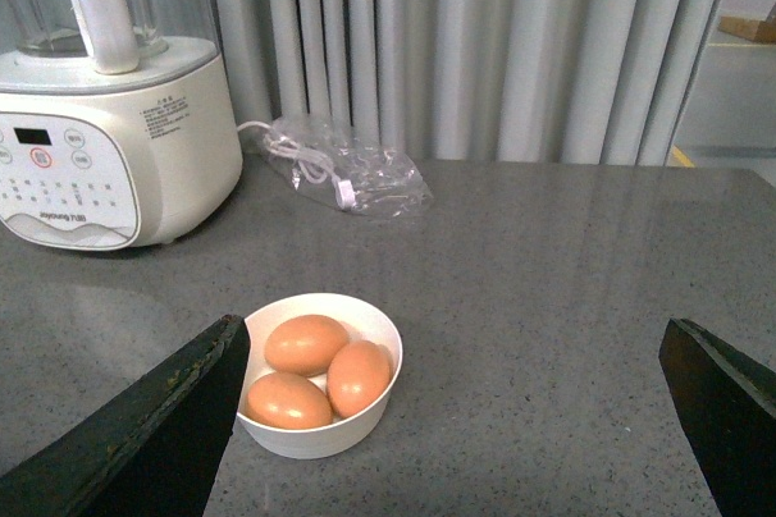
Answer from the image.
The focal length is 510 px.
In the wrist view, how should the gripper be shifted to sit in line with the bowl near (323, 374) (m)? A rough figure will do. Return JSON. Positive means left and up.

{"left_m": 0.06, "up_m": -0.20}

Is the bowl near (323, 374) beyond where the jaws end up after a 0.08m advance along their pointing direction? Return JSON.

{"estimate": true}

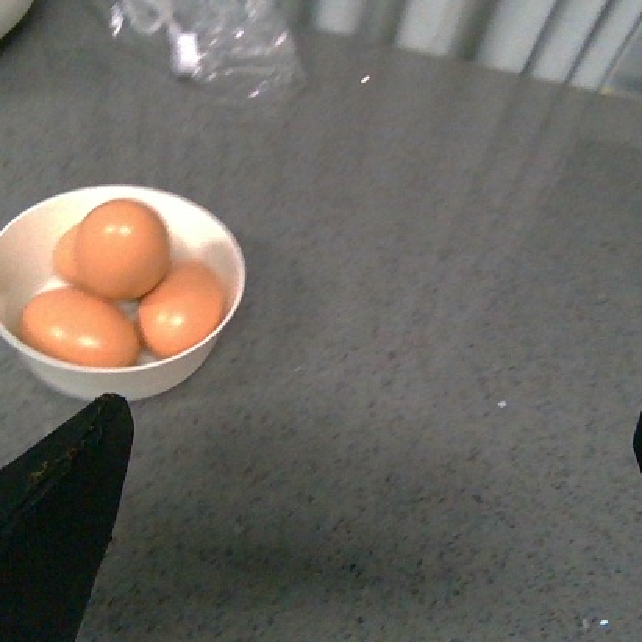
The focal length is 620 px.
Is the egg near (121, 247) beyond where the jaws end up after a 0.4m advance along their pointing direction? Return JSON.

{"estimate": false}

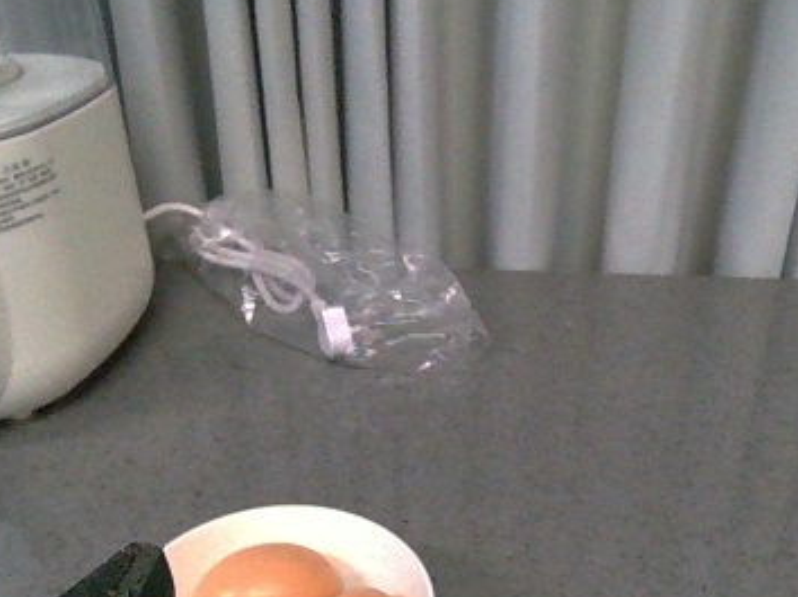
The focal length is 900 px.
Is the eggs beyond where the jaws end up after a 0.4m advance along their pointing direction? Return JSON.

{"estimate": false}

